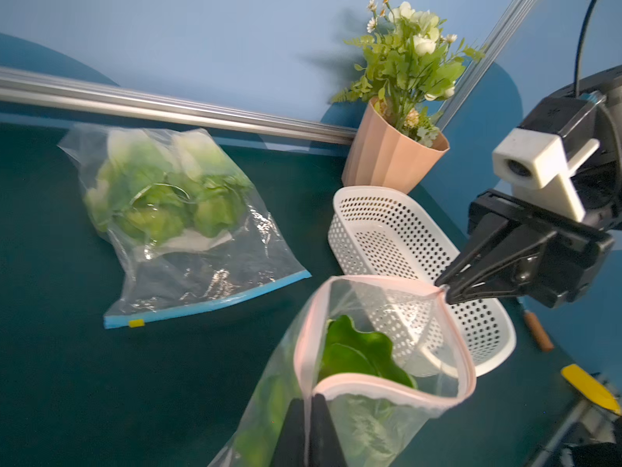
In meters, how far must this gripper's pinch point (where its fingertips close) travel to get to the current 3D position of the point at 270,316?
0.28

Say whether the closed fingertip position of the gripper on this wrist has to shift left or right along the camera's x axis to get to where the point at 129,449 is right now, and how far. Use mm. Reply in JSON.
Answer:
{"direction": "left", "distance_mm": 169}

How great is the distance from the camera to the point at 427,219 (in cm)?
55.2

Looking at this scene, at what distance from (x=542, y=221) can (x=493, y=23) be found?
67.7 centimetres

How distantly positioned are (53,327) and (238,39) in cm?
47.6

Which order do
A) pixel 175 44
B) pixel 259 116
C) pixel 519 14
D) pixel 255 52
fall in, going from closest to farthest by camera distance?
pixel 175 44 → pixel 255 52 → pixel 259 116 → pixel 519 14

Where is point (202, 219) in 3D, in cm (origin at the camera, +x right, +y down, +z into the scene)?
(-14.5, -1.5, 34.8)

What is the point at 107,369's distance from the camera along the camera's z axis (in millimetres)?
259

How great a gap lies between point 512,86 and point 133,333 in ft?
3.08

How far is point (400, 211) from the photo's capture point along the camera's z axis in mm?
580

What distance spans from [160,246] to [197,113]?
0.27 metres

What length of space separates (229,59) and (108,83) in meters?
0.20

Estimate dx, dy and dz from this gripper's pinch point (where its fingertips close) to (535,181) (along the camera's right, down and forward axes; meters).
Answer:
(0.151, -0.089, 0.089)

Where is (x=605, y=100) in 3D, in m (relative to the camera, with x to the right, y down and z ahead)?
(0.190, -0.080, 0.180)

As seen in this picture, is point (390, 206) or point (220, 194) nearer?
point (220, 194)

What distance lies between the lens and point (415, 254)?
1.857ft

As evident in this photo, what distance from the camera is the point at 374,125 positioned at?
53.9 cm

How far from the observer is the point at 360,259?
1.350 ft

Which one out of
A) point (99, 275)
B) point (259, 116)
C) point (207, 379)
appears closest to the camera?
point (207, 379)

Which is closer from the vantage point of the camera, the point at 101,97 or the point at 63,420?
the point at 63,420

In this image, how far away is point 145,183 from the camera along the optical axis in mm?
316

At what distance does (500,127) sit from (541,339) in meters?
0.50

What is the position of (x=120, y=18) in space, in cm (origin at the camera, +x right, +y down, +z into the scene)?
(-27.2, -28.6, 39.2)

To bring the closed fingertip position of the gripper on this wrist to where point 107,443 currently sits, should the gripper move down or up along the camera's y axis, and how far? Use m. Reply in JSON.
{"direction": "down", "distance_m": 0.124}

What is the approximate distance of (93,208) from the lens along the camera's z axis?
32.8 cm

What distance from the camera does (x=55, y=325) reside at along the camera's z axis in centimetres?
26.6

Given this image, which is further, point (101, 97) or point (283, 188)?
point (283, 188)
